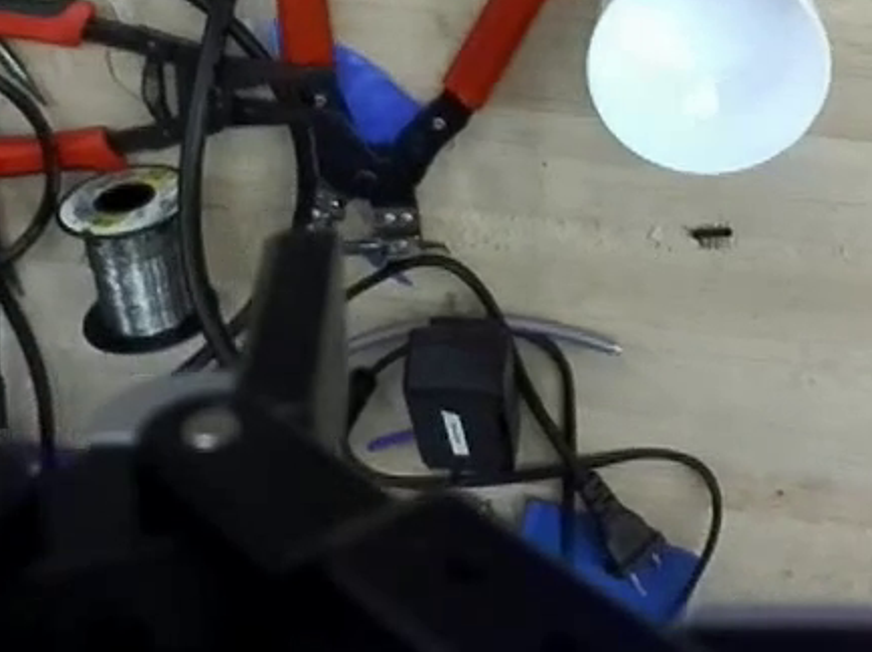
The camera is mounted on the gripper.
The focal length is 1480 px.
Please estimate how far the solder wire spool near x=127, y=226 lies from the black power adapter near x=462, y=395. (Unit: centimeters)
Looks like 14.0 cm.
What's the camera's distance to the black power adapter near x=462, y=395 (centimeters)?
About 55.7 cm.
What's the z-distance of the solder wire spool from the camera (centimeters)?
I'd say 54.4 cm.
